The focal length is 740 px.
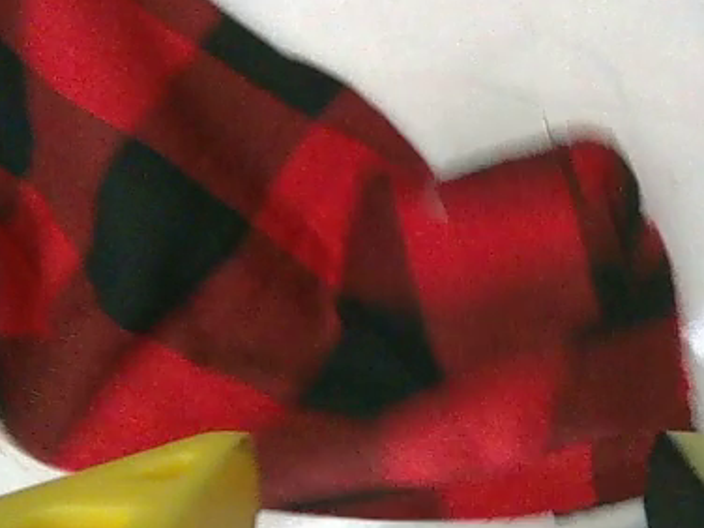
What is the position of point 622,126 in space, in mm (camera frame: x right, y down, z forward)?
(74, -37, 192)

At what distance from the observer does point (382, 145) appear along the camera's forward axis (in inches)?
8.02

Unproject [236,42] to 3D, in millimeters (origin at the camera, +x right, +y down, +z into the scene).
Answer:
(-32, -61, 205)

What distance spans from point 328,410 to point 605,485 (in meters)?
0.078

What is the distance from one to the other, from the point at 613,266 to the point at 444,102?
0.064 metres

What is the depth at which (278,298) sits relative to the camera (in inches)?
7.94

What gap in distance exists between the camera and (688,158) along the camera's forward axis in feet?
0.624

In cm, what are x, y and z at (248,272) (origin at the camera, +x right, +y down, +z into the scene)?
(-2.7, 0.2, 20.4)

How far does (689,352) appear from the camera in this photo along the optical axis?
0.200 meters

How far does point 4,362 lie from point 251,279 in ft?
0.240

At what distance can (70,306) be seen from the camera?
21.2 cm

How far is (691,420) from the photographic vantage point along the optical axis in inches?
7.68

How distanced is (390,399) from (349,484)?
0.074 feet

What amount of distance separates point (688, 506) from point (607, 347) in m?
0.116

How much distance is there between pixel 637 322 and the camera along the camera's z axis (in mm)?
193

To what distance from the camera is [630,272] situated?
0.634 feet

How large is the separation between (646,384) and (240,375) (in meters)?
0.107

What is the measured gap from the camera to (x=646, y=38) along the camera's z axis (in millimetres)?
186
